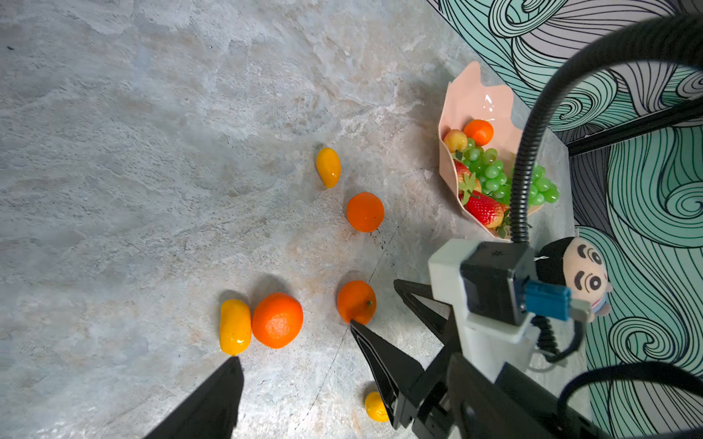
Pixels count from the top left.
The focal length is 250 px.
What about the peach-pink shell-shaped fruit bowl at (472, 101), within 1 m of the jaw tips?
yes
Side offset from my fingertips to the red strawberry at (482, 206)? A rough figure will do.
The lateral offset of the red strawberry at (482, 206) from the gripper fingertips is 18 cm right.
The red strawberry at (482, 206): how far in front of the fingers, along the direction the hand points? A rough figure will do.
Ignoring sideways offset, the red strawberry at (482, 206) is ahead of the fingertips along the approach axis by 24 cm.
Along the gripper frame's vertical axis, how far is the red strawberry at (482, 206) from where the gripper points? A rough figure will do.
In the gripper's own frame, the vertical correction needed to align with the red strawberry at (482, 206) is 4 cm down.
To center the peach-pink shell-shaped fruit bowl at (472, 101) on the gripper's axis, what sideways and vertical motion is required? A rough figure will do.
The alignment correction needed for the peach-pink shell-shaped fruit bowl at (472, 101) in the gripper's own frame is 20 cm right and 7 cm up.
